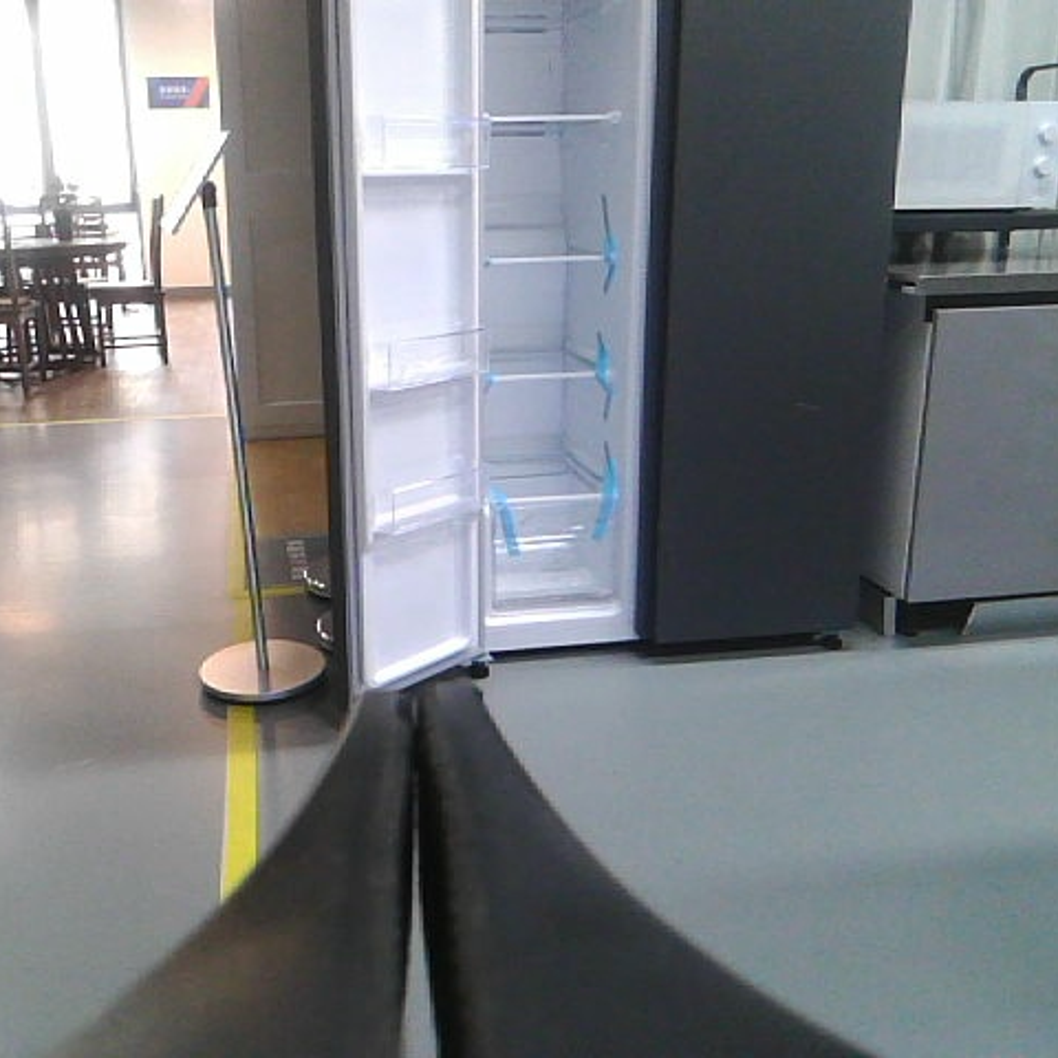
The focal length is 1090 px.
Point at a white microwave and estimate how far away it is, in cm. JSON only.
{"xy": [970, 155], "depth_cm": 245.4}
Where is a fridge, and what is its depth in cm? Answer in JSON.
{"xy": [768, 331], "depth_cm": 219.9}
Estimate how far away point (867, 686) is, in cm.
220.3
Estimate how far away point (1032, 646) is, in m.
2.344
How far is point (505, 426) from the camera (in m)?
2.716
